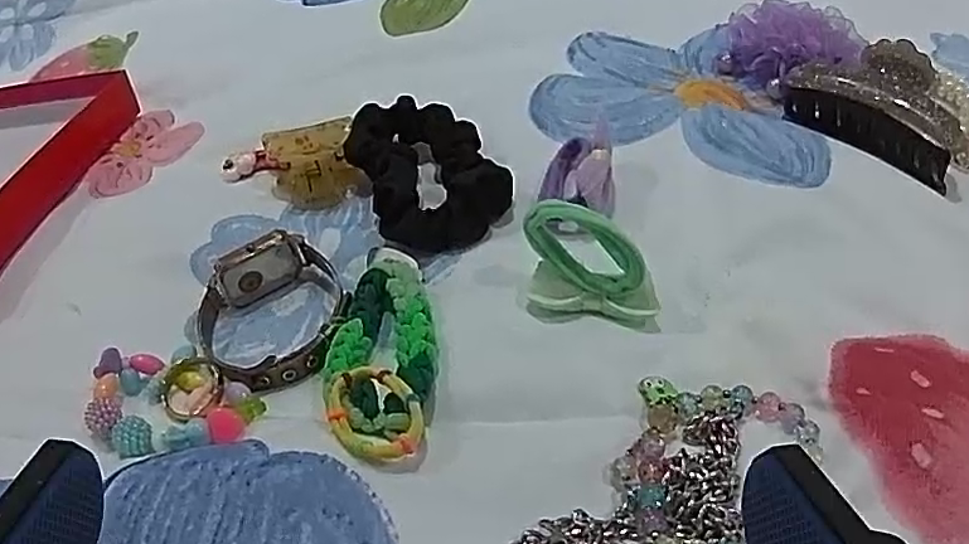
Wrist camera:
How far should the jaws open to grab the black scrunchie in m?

approx. 0.051 meters

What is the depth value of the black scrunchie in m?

approx. 0.342 meters

